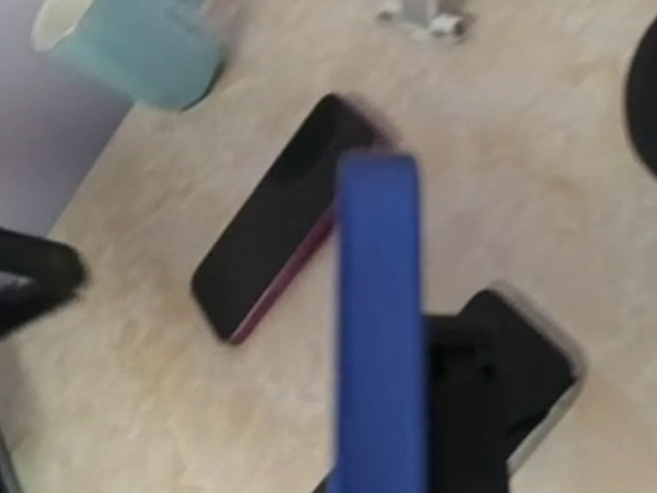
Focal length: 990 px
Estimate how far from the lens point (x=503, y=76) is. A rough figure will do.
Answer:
19 inches
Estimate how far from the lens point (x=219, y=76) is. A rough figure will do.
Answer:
27 inches
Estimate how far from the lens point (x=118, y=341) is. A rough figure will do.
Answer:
25 inches
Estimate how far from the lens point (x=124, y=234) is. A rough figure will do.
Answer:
27 inches
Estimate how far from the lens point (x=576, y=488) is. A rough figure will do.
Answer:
14 inches
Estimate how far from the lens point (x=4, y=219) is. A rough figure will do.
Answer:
32 inches
